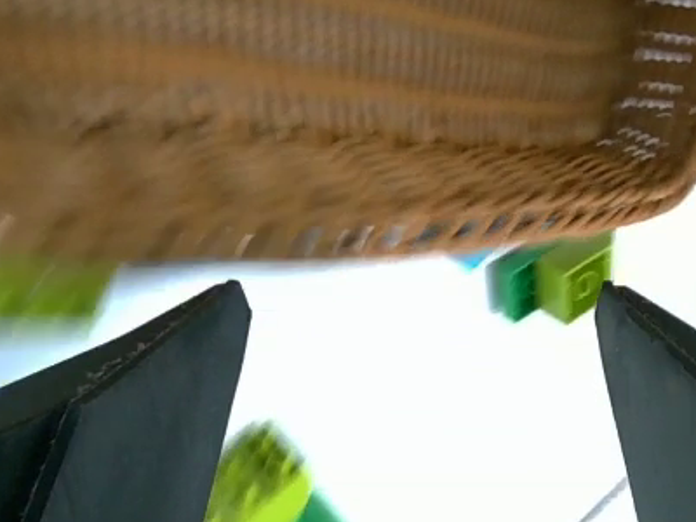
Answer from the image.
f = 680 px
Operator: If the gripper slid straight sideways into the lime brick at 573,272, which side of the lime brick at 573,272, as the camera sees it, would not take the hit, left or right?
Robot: right
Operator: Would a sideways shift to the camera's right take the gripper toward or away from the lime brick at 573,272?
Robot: toward
